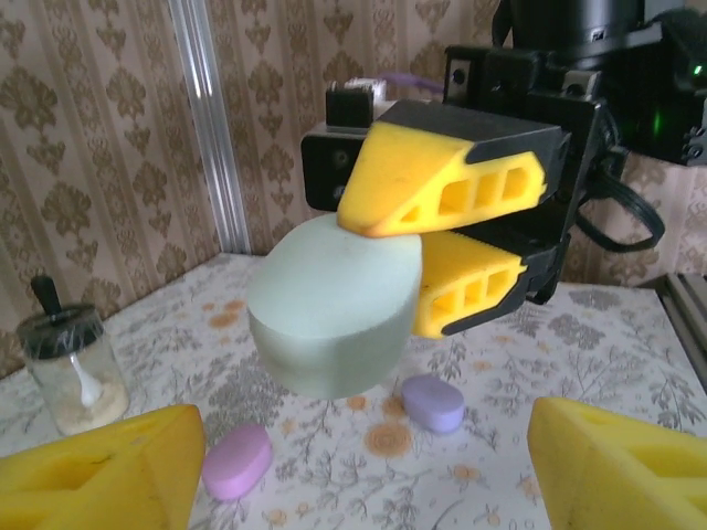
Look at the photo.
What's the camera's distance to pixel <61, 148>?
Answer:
0.548 m
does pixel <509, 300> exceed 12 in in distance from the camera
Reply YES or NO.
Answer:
NO
